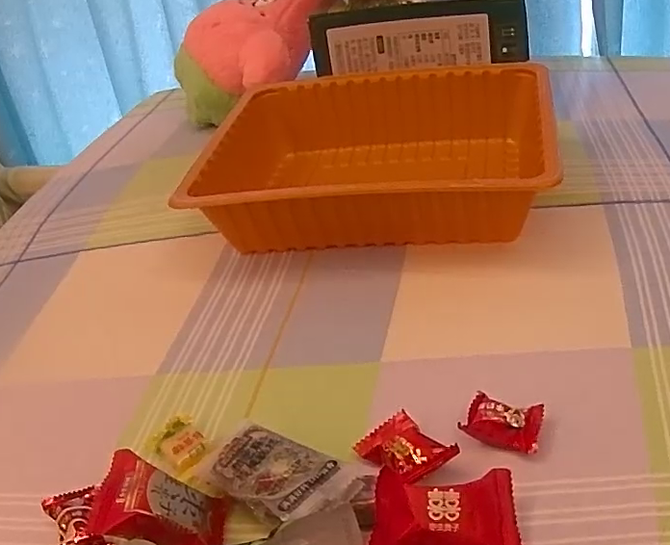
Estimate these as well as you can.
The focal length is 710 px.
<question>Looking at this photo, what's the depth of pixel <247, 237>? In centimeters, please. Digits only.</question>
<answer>53.3</answer>
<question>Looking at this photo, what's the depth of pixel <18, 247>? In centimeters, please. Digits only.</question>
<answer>66.3</answer>
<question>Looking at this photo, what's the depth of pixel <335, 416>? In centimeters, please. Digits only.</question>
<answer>38.7</answer>
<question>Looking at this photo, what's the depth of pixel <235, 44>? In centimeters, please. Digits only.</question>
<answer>74.8</answer>
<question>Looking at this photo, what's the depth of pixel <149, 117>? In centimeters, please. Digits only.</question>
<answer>90.5</answer>
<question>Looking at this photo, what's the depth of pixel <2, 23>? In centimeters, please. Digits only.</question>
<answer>136.2</answer>
